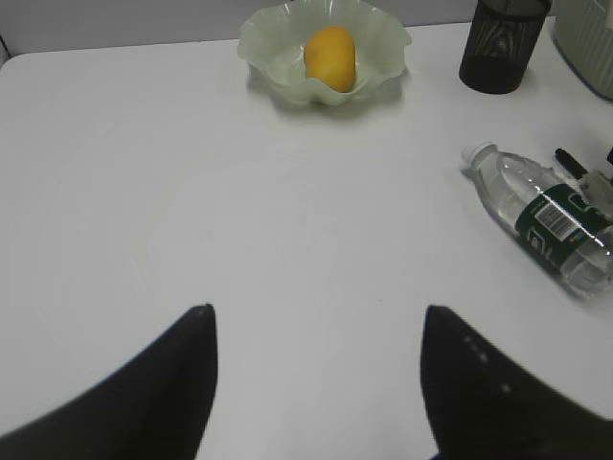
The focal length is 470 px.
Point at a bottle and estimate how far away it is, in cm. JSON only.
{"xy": [531, 201], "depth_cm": 41.1}
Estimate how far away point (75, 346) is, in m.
0.365
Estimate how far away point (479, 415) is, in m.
0.084
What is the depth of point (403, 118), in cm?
55.8
